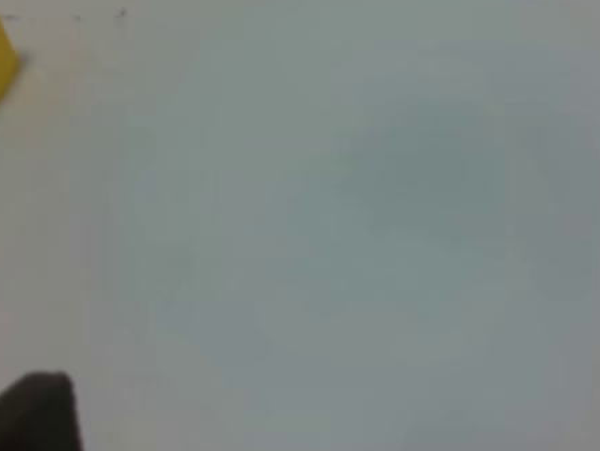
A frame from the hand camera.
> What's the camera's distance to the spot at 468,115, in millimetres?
451
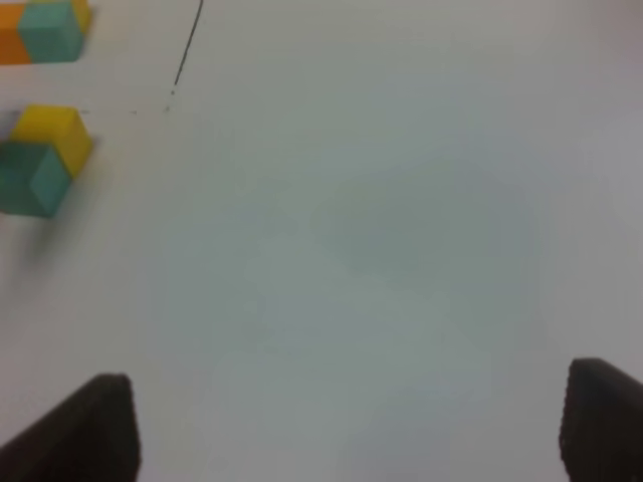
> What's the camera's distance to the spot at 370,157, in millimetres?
474
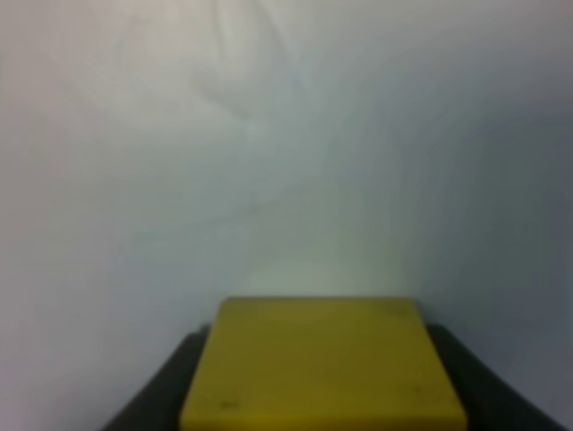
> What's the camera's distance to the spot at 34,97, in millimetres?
119
